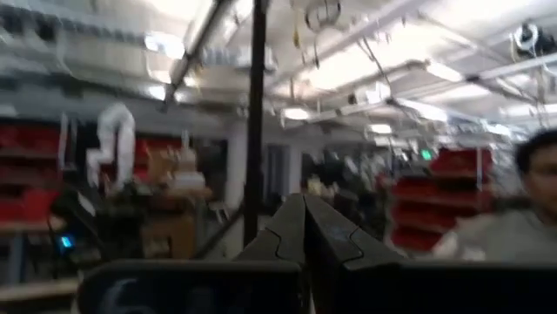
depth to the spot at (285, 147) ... 5.36 meters.
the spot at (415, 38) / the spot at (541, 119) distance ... 2.66 meters.
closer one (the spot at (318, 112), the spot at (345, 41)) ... The spot at (345, 41).
